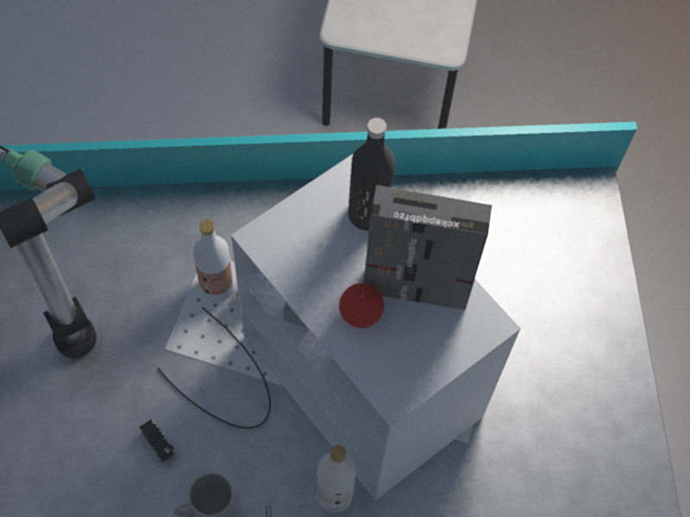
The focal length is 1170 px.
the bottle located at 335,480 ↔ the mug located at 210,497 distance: 0.3 meters.
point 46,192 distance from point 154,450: 0.6 meters.
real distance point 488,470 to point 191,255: 0.8 meters.
